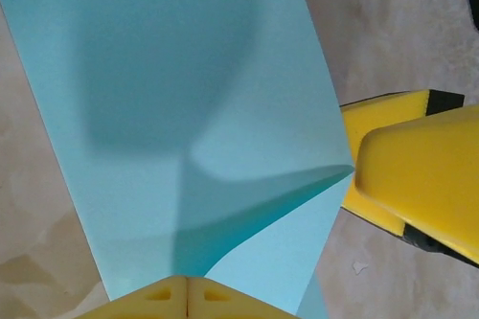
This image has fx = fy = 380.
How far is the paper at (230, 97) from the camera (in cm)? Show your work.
True size ≈ 9.6 cm
Edge pixels: (56, 155), (326, 66)
Size in pixels = sqrt((326 - 56)^2 + (155 - 66)^2) = 284 px
Depth = focal length * true size / size in pixels = 380 * 9.6 / 284 = 12.8 cm
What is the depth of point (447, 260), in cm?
28.6
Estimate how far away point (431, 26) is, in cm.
31.0
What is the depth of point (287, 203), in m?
0.127
